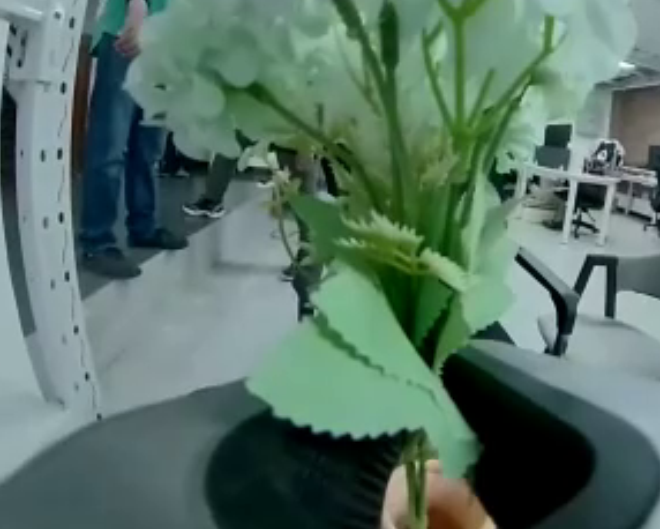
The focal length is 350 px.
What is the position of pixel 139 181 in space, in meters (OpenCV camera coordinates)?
(-0.873, -0.337, 1.519)

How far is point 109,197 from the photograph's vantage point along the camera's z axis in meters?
1.308

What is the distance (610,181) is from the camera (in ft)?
9.437

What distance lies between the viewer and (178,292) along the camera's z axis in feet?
5.655

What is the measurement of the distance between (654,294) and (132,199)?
6.821 ft

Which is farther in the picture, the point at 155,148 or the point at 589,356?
the point at 155,148

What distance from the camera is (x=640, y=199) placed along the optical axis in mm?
4094

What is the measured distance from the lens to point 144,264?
148.8 cm

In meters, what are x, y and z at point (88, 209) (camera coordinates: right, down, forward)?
(-0.971, -0.175, 1.316)

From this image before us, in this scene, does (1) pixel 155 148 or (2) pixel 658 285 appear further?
(1) pixel 155 148

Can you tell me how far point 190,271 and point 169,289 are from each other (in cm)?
21.0

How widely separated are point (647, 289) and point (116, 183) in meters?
1.922

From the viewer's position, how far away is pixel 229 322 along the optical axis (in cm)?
163.6

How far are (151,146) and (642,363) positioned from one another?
1.903 metres

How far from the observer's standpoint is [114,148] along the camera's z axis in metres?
1.223

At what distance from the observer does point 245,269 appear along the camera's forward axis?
2194 mm
